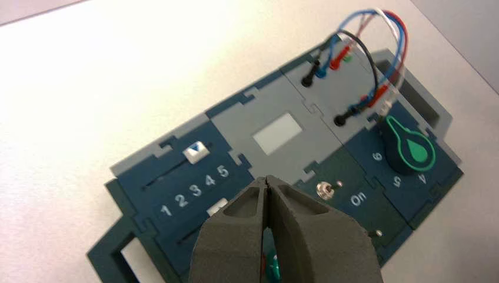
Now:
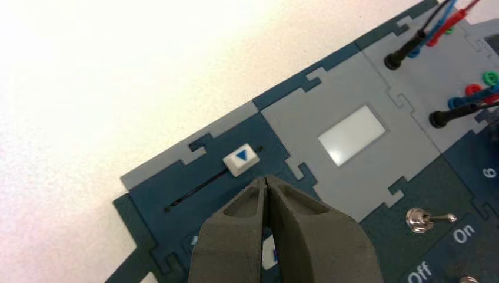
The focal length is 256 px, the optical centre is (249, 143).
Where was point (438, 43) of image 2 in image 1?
[339, 67]
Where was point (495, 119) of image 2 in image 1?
[381, 118]
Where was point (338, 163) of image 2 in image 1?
[267, 153]
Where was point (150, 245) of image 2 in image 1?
[132, 213]
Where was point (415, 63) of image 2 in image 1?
[323, 82]
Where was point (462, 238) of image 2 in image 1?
[357, 202]
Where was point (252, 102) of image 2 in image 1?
[203, 113]
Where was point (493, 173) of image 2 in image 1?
[380, 156]
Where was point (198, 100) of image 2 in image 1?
[170, 116]
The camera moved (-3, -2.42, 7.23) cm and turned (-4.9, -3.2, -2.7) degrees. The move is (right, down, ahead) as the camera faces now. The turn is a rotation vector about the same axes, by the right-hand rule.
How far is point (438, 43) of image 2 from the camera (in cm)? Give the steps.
In image 1: (339, 67)
Lens distortion: small
Without the rotation = (339, 67) rotated by (4.9, 3.2, 2.7) degrees = (363, 45)
Parallax in x = 363 - 438 = -75 px
Pixels from centre = 363 - 249 = 114 px
Depth = (focal length · move right - pixels from centre · move ahead) / parallax = (256 · (-3) - 114 · 7.23) / (-75) = (-768 - 824.22) / (-75) = -1592.22 / (-75) = 21.2 cm
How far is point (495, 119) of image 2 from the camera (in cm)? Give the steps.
In image 1: (381, 118)
Lens distortion: small
Without the rotation = (381, 118) rotated by (4.9, 3.2, 2.7) degrees = (403, 101)
Parallax in x = 403 - 495 = -92 px
Pixels from centre = 403 - 249 = 154 px
Depth = (focal length · move right - pixels from centre · move ahead) / parallax = (256 · (-3) - 154 · 7.23) / (-92) = (-768 - 1113.42) / (-92) = -1881.42 / (-92) = 20.5 cm
